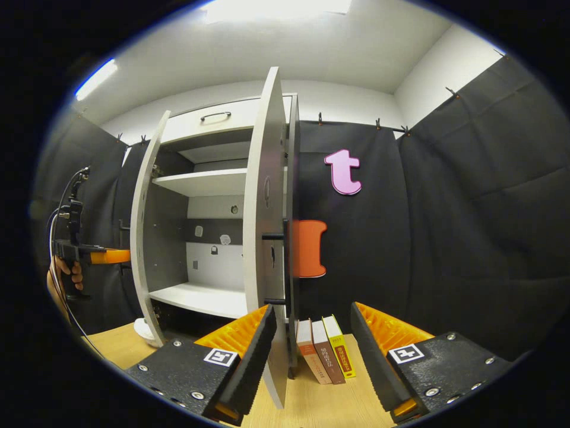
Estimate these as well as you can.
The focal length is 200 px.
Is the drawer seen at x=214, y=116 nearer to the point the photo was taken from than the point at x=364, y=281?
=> Yes
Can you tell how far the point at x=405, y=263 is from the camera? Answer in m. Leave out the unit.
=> 0.838
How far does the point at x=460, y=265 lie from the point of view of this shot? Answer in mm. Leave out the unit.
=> 529
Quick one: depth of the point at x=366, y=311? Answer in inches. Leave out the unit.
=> 4.5
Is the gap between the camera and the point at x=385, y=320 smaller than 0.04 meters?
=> No
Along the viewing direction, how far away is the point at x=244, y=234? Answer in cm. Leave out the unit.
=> 20.7
